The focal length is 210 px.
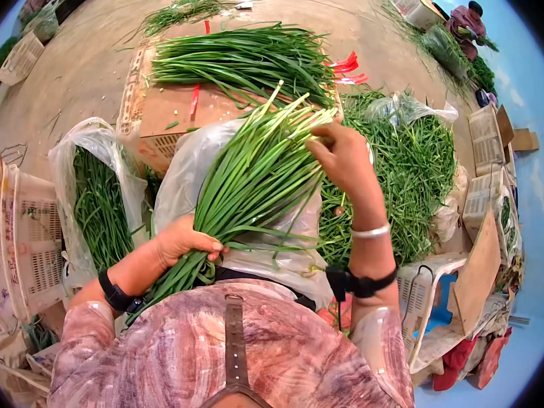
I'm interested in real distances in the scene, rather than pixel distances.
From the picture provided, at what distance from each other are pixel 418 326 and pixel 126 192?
107.7cm

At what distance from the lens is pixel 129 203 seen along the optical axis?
461mm

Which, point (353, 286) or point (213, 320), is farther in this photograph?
point (353, 286)

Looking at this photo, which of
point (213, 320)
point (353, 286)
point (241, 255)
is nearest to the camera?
point (213, 320)

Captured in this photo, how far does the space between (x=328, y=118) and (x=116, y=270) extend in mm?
434

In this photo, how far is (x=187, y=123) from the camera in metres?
0.407

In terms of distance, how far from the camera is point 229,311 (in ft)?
0.704

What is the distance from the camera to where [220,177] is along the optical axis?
303 millimetres

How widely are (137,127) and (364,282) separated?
0.568m

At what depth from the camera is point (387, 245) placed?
25.6 cm

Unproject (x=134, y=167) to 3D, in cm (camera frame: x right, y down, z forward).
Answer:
(-43.0, -11.8, 54.4)

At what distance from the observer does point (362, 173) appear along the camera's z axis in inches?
9.19

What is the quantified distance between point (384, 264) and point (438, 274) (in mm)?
524

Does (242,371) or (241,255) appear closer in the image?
(242,371)

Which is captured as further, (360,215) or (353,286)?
(353,286)

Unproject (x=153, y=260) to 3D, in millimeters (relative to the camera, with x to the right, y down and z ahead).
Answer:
(-176, 85, 267)

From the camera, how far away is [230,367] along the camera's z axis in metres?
0.144

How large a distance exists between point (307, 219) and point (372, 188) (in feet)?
0.537

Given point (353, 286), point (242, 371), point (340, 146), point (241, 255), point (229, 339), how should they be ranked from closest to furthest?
point (242, 371), point (229, 339), point (340, 146), point (353, 286), point (241, 255)

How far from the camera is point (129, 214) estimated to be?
1.528ft

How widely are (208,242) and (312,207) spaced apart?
8.00 inches

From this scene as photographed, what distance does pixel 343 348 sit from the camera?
19.1cm

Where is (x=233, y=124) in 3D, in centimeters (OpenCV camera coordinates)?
(-7.0, -14.8, 36.5)
